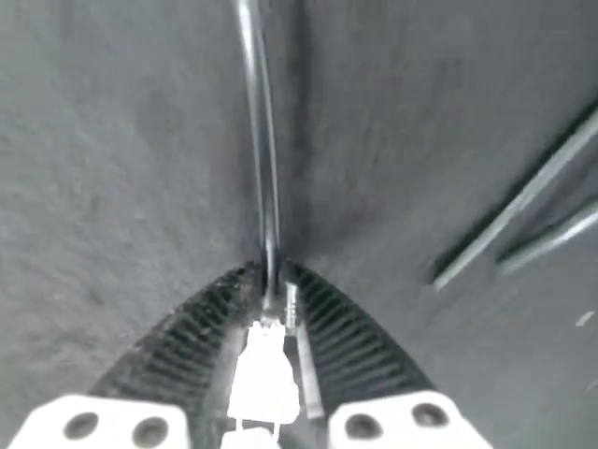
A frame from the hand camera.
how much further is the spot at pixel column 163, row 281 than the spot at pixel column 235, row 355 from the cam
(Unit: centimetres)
3.2 centimeters
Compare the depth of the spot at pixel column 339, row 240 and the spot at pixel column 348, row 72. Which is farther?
the spot at pixel column 339, row 240
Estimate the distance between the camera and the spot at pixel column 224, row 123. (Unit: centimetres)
10.8 centimeters
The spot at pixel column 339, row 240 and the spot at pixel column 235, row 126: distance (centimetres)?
4.5 centimeters
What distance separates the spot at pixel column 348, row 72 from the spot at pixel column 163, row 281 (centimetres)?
8.5 centimeters
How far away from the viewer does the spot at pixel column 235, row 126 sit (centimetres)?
10.9 centimeters
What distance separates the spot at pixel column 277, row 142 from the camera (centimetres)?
11.1 centimeters
